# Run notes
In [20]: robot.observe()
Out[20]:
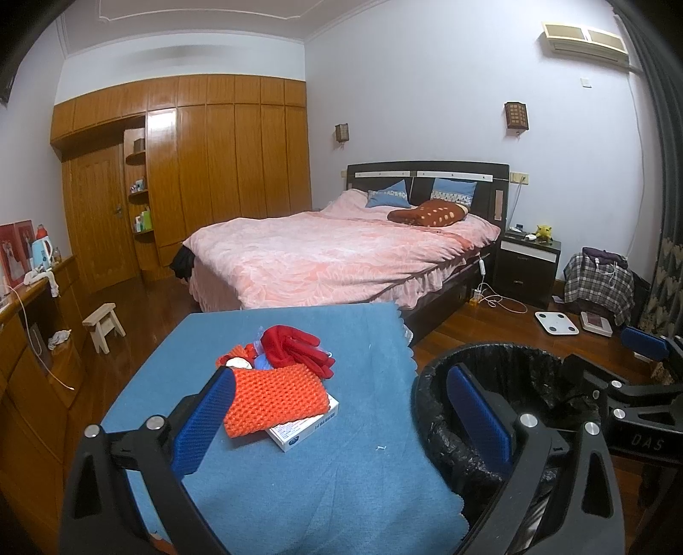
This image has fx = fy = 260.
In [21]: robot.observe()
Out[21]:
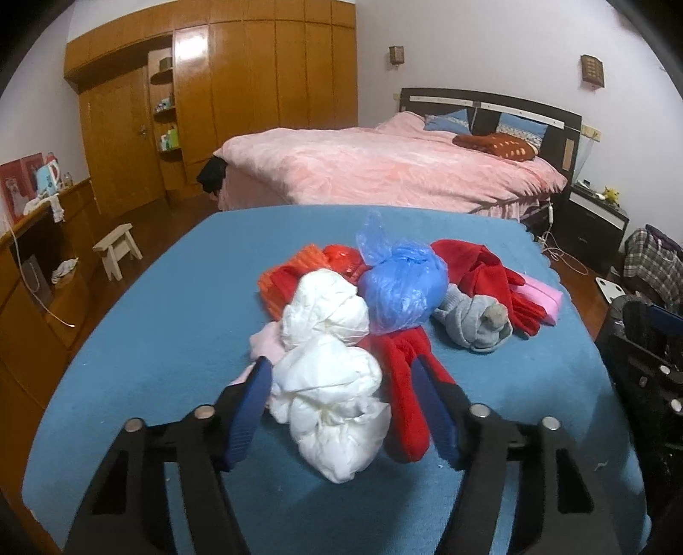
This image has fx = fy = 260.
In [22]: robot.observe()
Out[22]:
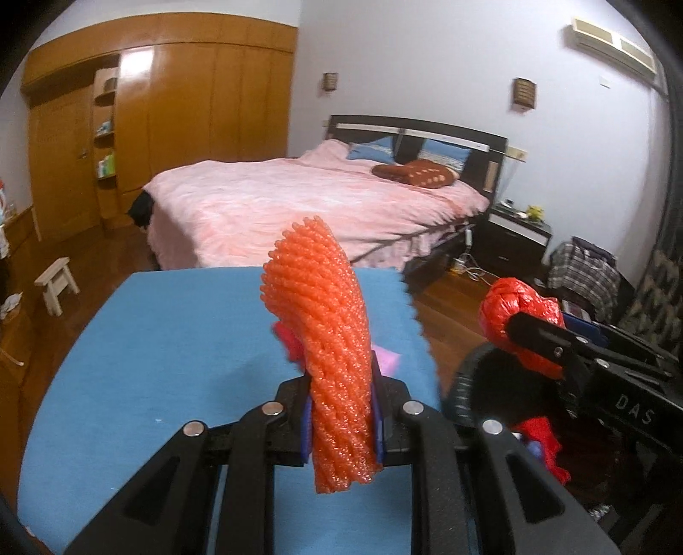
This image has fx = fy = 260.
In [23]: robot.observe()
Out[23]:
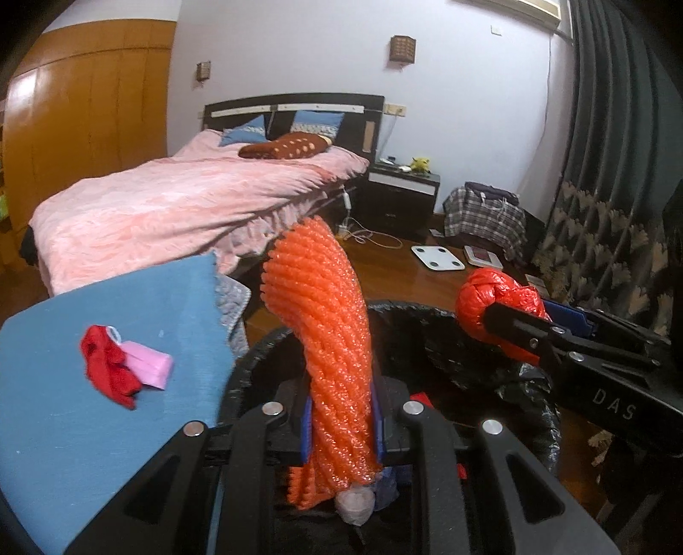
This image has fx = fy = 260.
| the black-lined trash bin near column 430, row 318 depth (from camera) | 0.3 m |
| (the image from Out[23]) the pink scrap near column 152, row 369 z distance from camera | 0.2 m |
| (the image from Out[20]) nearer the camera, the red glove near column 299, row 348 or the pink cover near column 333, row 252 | The red glove |
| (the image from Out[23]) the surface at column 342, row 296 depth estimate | 0.1 m |
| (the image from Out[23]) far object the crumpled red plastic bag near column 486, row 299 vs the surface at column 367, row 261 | The surface at column 367, row 261 |
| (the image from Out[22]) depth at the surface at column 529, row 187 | 1.5 m |
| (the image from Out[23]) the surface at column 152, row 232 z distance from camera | 0.6 m |
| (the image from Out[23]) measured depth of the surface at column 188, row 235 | 0.6 m |
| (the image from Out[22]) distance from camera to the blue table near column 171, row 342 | 0.3 m |
